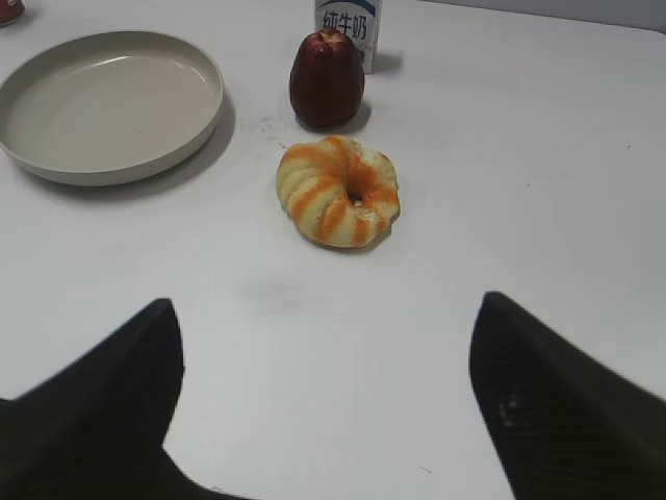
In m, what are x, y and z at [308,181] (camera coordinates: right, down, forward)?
(-0.021, -0.039, 0.402)

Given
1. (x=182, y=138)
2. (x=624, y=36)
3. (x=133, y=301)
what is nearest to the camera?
(x=133, y=301)

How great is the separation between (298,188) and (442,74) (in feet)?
0.856

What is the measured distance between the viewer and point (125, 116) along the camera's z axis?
0.517 meters

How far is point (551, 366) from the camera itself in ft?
0.283

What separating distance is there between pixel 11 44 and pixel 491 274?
618 mm

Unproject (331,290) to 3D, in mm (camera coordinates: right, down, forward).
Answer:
(-3, 46, 401)

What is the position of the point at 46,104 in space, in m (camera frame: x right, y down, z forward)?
(-0.288, -0.126, 0.513)

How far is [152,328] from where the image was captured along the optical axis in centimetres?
10.2

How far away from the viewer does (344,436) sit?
0.330m

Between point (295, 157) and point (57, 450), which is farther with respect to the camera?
point (295, 157)

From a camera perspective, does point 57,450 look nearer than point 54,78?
Yes

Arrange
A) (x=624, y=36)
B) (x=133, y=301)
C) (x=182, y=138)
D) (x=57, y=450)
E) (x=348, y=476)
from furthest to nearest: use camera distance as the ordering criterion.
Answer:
(x=624, y=36)
(x=182, y=138)
(x=133, y=301)
(x=348, y=476)
(x=57, y=450)

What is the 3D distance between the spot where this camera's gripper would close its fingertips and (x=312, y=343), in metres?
0.258

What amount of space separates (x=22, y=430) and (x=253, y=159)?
437mm

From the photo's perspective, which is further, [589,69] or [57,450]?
[589,69]

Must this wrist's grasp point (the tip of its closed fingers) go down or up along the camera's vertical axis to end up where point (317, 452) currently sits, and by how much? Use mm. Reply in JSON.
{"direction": "down", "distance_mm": 115}

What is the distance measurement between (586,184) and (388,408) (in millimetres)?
270

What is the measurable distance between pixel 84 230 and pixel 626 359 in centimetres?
43.7

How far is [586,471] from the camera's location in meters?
0.074

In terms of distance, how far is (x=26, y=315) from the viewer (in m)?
0.391

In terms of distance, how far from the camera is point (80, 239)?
1.444ft

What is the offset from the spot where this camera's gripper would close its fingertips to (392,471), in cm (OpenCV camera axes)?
(3.6, 12.2, 19.5)

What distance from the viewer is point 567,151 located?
1.579 ft

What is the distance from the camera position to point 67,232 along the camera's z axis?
0.444 metres

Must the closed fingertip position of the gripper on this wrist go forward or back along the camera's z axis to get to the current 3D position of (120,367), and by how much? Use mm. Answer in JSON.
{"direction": "back", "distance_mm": 33}

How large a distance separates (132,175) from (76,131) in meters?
0.111
